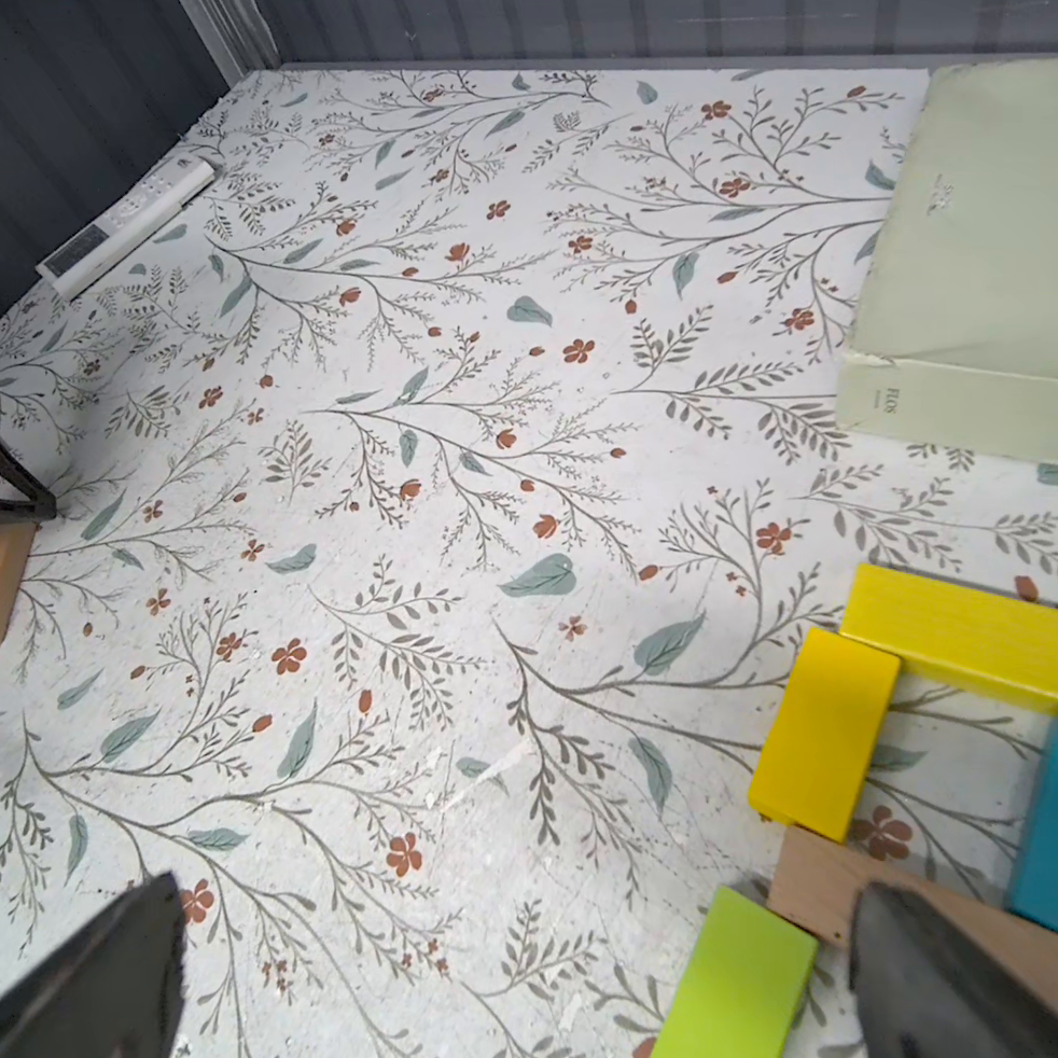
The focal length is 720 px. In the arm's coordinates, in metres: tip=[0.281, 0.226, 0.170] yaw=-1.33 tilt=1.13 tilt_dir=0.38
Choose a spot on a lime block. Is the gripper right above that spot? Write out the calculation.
Lime block: pixel (731, 1022)
Spot straight below the gripper: (668, 1025)
Gap right in the picture ≈ 0.017 m
Gap up in the picture ≈ 0.000 m
Picture right, in the arm's axes = (cos(yaw), sin(yaw)) = (cos(-1.33), sin(-1.33)) = (0.238, -0.971)
Picture up, in the arm's axes = (-sin(yaw), cos(yaw)) = (0.971, 0.238)
Move = gap right × picture right + gap up × picture up = 0.017 × (0.238, -0.971) + 0.000 × (0.971, 0.238) = (0.004, -0.017) m
New position = tip + move = (0.281, 0.226) + (0.004, -0.017) = (0.285, 0.209) m
Distance to move = √(0.004² + (-0.017)²) = 0.017 m
Lined up (within 0.02 m)? 0.017 < 0.02, so yes
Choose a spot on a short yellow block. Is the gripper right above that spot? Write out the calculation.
Short yellow block: pixel (827, 732)
Spot straight below the gripper: (668, 1025)
Gap right in the picture ≈ 0.060 m
Gap up in the picture ≈ 0.073 m
Picture right, in the arm's axes = (cos(yaw), sin(yaw)) = (cos(-1.33), sin(-1.33)) = (0.238, -0.971)
Picture up, in the arm's axes = (-sin(yaw), cos(yaw)) = (0.971, 0.238)
Move = gap right × picture right + gap up × picture up = 0.060 × (0.238, -0.971) + 0.073 × (0.971, 0.238) = (0.085, -0.041) m
New position = tip + move = (0.281, 0.226) + (0.085, -0.041) = (0.366, 0.185) m
Distance to move = √(0.085² + (-0.041)²) = 0.094 m
Lined up (within 0.02 m)? 0.094 ≥ 0.02, so no
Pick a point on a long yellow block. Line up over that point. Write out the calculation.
Long yellow block: pixel (1013, 652)
Spot straight below the gripper: (668, 1025)
Gap right in the picture ≈ 0.120 m
Gap up in the picture ≈ 0.091 m
Picture right, in the arm's axes = (cos(yaw), sin(yaw)) = (cos(-1.33), sin(-1.33)) = (0.238, -0.971)
Picture up, in the arm's axes = (-sin(yaw), cos(yaw)) = (0.971, 0.238)
Move = gap right × picture right + gap up × picture up = 0.120 × (0.238, -0.971) + 0.091 × (0.971, 0.238) = (0.117, -0.095) m
New position = tip + move = (0.281, 0.226) + (0.117, -0.095) = (0.398, 0.131) m
Distance to move = √(0.117² + (-0.095)²) = 0.151 m
Lined up before the move (within 0.02 m)? 0.151 ≥ 0.02, so no
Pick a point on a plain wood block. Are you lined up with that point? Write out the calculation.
Plain wood block: pixel (810, 882)
Spot straight below the gripper: (668, 1025)
Gap right in the picture ≈ 0.046 m
Gap up in the picture ≈ 0.032 m
Picture right, in the arm's axes = (cos(yaw), sin(yaw)) = (cos(-1.33), sin(-1.33)) = (0.238, -0.971)
Picture up, in the arm's axes = (-sin(yaw), cos(yaw)) = (0.971, 0.238)
Move = gap right × picture right + gap up × picture up = 0.046 × (0.238, -0.971) + 0.032 × (0.971, 0.238) = (0.042, -0.037) m
New position = tip + move = (0.281, 0.226) + (0.042, -0.037) = (0.323, 0.189) m
Distance to move = √(0.042² + (-0.037)²) = 0.056 m
Lined up (within 0.02 m)? 0.056 ≥ 0.02, so no
